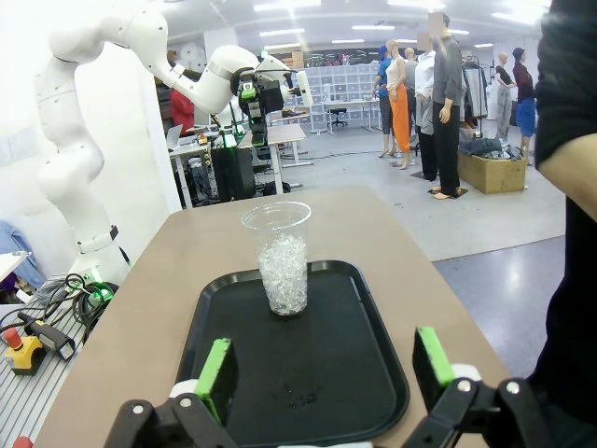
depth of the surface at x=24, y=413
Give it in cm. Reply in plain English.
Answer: The distance between the camera and the surface at x=24, y=413 comes out to 44.3 cm.
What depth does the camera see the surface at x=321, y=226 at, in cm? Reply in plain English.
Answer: The depth of the surface at x=321, y=226 is 72.9 cm.
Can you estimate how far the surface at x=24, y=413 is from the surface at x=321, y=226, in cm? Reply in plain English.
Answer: The distance separating the surface at x=321, y=226 and the surface at x=24, y=413 is roughly 74.8 cm.
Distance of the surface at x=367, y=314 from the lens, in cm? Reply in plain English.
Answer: The surface at x=367, y=314 sits 44.6 cm from the camera.
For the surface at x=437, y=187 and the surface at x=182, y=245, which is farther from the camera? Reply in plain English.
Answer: Comparing how far the surface at x=437, y=187 and the surface at x=182, y=245 are from the camera, the farther is the surface at x=437, y=187.
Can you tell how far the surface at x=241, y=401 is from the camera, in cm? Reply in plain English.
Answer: From the look of it, the surface at x=241, y=401 is 34.0 cm from the camera.
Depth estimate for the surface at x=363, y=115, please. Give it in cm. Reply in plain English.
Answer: The depth of the surface at x=363, y=115 is 604.6 cm.
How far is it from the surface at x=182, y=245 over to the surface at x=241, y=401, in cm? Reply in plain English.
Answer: A straight line from the surface at x=182, y=245 to the surface at x=241, y=401 would be 48.5 cm long.
